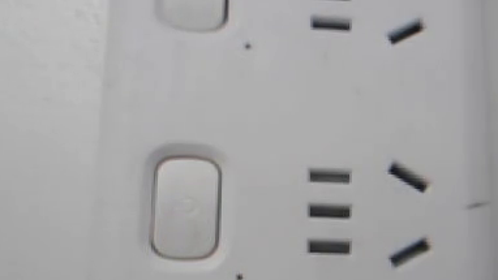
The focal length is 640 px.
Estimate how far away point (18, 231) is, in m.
0.131
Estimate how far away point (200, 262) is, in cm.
10.7
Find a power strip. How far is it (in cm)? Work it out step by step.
Location: (291, 233)
Opposite edges: (101, 164), (485, 164)
Size in the image = 485 - 101 = 384 px
True size ≈ 6.9 cm
Depth = focal length × true size / size in the image = 640 × 6.9 / 384 = 11.5 cm
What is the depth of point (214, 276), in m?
0.107
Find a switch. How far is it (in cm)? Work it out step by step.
Location: (187, 192)
Opposite edges: (184, 258), (187, 158)
Size in the image = √((187 - 184)² + (258 - 158)²) = 100 px
True size ≈ 1.7 cm
Depth = focal length × true size / size in the image = 640 × 1.7 / 100 = 10.9 cm
